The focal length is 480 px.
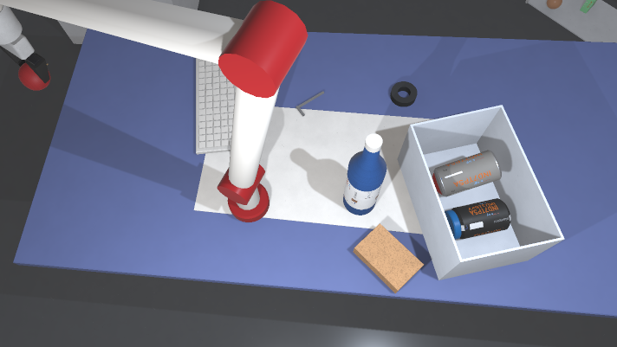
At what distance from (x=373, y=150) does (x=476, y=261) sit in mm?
304

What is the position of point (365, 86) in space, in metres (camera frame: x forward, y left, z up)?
(1.277, -0.147, 0.228)

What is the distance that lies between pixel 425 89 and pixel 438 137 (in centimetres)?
20.4

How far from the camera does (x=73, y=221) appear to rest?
1132mm

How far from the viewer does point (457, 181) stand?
1026 millimetres

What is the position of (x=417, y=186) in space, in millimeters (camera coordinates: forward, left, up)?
(1079, -237, -28)

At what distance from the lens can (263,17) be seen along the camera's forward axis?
1.707ft

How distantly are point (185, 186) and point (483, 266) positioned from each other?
2.284 ft

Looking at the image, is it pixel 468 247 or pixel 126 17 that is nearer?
pixel 126 17

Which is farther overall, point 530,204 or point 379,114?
point 379,114

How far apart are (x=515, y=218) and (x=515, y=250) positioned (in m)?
0.184

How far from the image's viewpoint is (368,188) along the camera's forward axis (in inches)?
38.52

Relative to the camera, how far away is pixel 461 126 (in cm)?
109.4

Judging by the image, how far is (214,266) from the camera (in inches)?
42.80

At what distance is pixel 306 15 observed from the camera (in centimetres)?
246.4

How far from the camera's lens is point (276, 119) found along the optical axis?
1.238 metres
